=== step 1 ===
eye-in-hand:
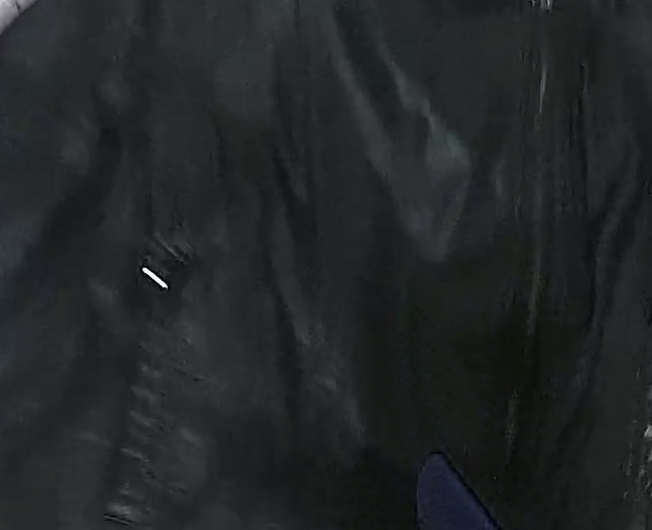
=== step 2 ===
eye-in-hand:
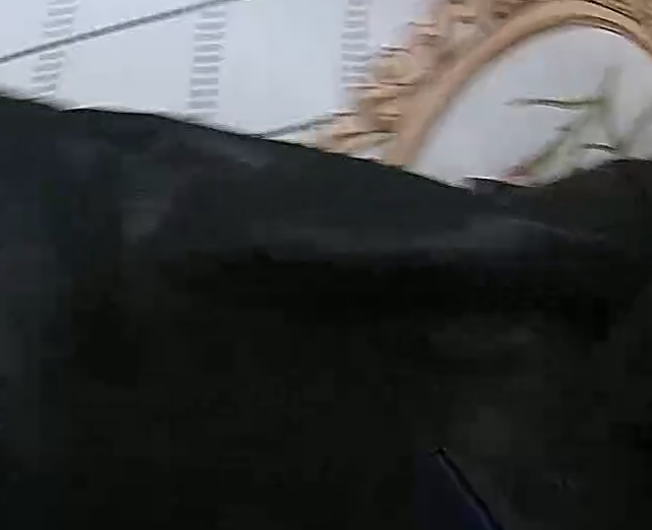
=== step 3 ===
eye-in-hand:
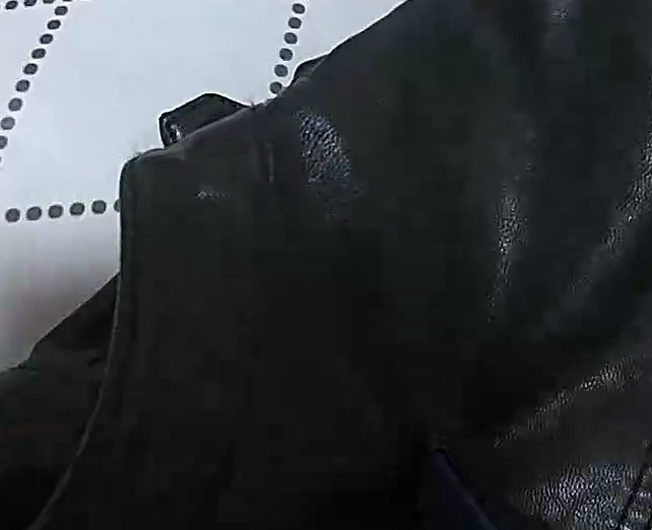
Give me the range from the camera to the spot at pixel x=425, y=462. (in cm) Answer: 11.1 centimeters
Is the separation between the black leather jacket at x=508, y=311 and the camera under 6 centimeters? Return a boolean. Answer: False
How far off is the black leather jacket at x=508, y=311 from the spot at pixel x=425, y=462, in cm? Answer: 3.3 centimeters
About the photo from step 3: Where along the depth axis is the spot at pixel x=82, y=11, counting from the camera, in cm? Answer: 13.3 centimeters
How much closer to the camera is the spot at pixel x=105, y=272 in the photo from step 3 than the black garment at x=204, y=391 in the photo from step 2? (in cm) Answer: 3.7 centimeters
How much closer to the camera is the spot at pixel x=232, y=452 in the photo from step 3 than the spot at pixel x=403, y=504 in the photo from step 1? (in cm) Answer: 16.4 centimeters
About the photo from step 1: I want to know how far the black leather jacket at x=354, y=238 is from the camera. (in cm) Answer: 29.1 centimeters
